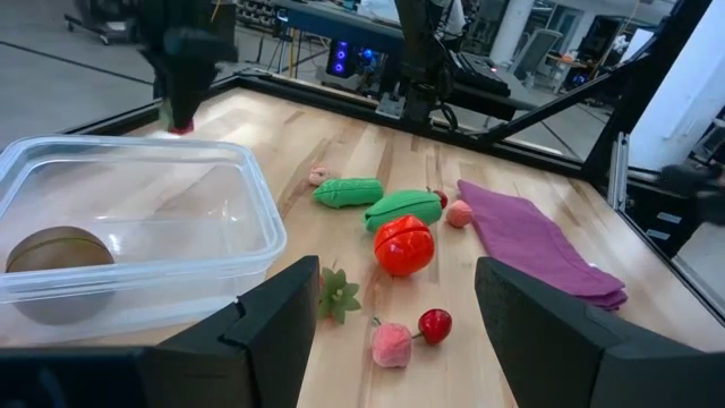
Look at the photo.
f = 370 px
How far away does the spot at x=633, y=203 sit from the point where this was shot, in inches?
24.4 in

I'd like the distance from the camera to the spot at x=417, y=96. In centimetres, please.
61.1 cm

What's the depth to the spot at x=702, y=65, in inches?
78.8 in

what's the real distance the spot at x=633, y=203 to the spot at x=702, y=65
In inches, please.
83.3 in

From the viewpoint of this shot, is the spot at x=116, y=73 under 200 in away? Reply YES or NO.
YES

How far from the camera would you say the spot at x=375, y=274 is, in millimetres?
310 mm

